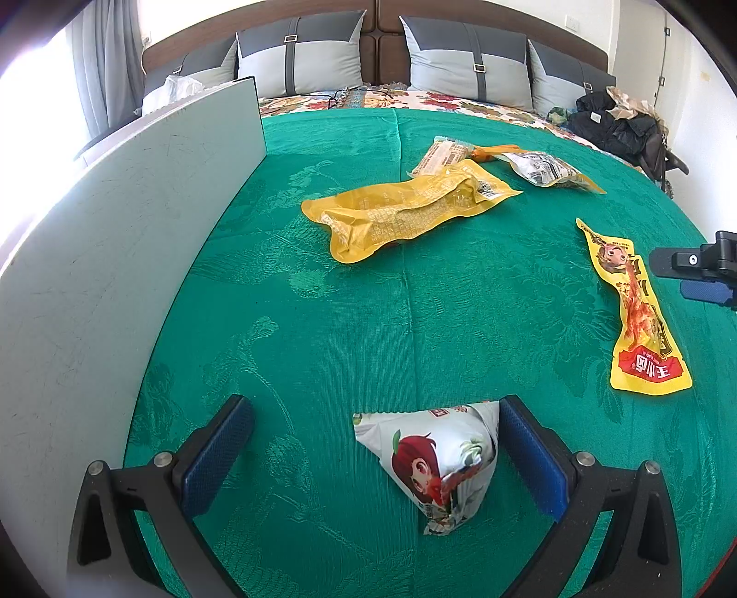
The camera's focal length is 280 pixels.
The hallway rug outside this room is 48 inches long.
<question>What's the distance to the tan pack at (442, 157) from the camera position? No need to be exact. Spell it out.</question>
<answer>Twenty-two centimetres.</answer>
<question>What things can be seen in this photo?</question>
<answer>Several snack packs on a green cloth, black gripper jaws with blue pads, a white panel, grey-and-white cushions, a floral cover and a curtain.</answer>
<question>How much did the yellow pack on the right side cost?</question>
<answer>I can't tell its price from the photo.</answer>
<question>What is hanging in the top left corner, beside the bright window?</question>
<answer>A grey curtain.</answer>
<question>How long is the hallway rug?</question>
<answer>48 inches.</answer>
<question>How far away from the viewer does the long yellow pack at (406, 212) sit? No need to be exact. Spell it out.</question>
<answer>Sixteen centimetres.</answer>
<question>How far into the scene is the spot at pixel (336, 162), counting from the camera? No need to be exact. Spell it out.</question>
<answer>Twenty-five centimetres.</answer>
